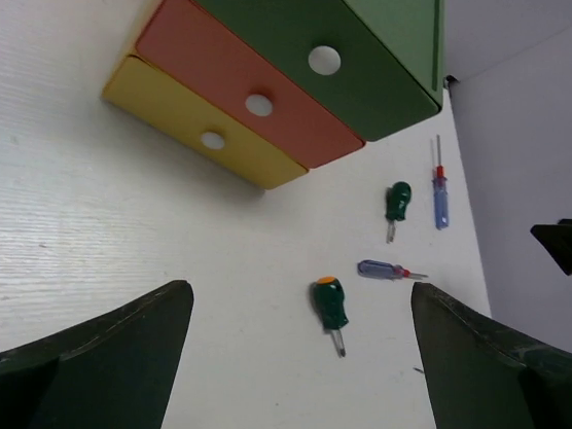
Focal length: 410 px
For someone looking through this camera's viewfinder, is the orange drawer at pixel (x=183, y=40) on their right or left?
Left
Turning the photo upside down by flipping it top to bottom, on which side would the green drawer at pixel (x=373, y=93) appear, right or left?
Right
